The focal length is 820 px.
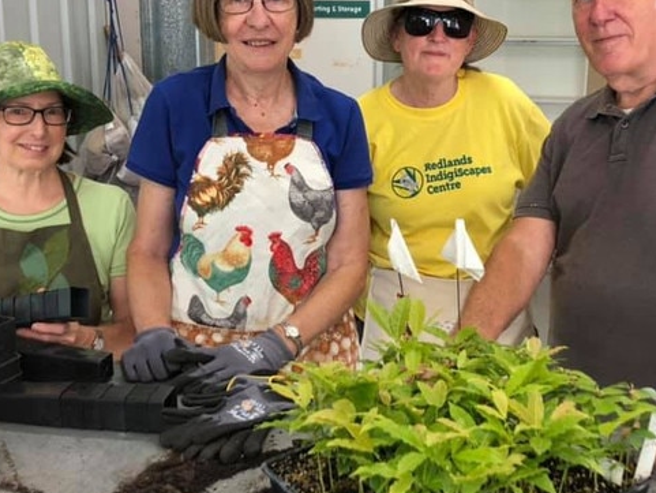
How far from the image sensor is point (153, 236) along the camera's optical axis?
1.79 m

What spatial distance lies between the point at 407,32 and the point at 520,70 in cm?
266

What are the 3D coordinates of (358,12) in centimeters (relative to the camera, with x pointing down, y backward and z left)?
(-100, -350, -13)

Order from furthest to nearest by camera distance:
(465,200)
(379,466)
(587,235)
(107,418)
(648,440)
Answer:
1. (465,200)
2. (587,235)
3. (107,418)
4. (648,440)
5. (379,466)

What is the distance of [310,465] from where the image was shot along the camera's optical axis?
42.4 inches

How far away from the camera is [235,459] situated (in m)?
1.21

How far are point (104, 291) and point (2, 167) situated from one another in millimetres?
355

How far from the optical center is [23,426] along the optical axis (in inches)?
52.6

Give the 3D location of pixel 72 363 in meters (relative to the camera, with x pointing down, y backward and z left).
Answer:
(0.20, -1.43, 0.44)

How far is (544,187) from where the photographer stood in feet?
5.75

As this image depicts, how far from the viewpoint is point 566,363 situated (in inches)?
67.3

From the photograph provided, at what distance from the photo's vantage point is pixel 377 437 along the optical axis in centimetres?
94

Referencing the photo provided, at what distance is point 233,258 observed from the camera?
5.82 ft

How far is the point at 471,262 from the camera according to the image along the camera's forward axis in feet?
3.46

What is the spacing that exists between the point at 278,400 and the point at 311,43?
252cm

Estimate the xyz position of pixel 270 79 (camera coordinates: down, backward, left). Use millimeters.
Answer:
(-352, -1742, 121)

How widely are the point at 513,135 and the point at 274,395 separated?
112cm

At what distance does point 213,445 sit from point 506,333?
1.17m

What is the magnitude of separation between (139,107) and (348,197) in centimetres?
145

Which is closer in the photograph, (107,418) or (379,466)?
(379,466)

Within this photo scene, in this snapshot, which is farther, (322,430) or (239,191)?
(239,191)

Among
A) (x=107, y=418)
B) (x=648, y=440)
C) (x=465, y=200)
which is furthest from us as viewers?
(x=465, y=200)

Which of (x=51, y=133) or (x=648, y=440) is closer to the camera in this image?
(x=648, y=440)
